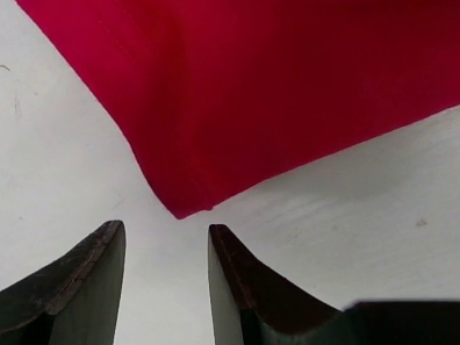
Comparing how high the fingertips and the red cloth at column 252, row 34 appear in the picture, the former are lower.
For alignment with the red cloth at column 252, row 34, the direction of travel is right.
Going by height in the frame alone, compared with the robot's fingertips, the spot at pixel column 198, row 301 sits lower.
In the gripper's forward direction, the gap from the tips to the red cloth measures 0.04 metres.
